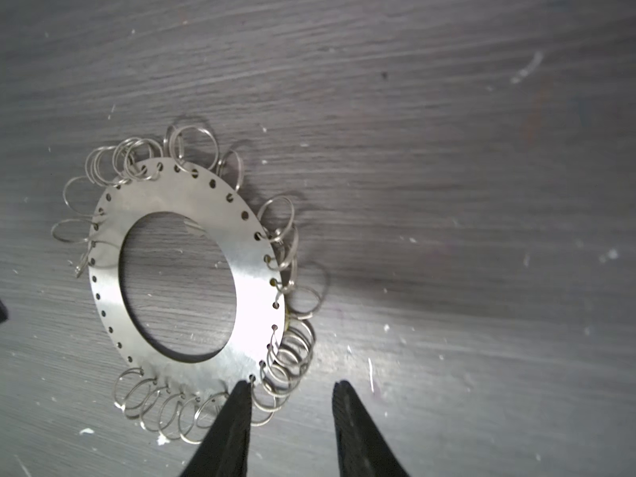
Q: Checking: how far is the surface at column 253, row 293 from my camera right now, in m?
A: 0.141 m
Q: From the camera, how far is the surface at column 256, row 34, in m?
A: 0.125 m
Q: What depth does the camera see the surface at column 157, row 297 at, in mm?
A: 158 mm
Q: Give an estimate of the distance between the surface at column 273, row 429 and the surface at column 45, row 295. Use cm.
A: 18.9 cm
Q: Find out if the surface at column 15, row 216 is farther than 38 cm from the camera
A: no
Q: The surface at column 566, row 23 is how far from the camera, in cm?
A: 10.4 cm
